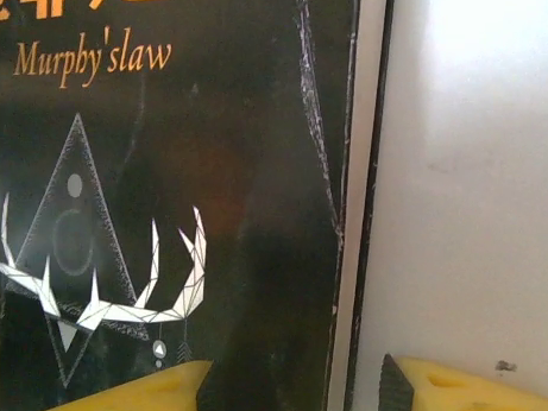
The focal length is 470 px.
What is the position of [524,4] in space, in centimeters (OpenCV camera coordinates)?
(4.3, -3.5, 7.9)

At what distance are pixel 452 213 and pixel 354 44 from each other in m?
0.035

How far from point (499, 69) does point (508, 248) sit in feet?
0.104

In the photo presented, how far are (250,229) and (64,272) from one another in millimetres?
57

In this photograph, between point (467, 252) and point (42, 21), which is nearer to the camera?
point (467, 252)

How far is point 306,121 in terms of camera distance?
0.085 meters

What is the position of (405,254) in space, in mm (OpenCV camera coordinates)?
(26, 10, 91)

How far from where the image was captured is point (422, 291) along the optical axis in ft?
0.293

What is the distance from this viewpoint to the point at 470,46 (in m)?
0.083

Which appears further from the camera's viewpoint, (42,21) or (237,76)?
(42,21)

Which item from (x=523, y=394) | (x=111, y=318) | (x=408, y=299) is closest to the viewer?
(x=523, y=394)

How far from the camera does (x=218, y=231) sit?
0.095 metres

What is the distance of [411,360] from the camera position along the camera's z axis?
0.085 metres

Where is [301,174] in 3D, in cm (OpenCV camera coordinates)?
(0.5, -0.6, 8.6)

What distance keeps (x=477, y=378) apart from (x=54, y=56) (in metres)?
0.119

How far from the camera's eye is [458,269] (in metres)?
0.086

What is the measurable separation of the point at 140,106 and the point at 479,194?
72 millimetres

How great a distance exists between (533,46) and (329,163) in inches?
1.57

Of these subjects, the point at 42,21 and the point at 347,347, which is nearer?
the point at 347,347

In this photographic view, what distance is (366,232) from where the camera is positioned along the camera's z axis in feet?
0.306

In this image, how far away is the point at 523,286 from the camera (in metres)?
0.080

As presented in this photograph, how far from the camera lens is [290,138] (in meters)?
0.087

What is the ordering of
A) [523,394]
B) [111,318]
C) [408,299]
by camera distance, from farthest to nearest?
[111,318]
[408,299]
[523,394]
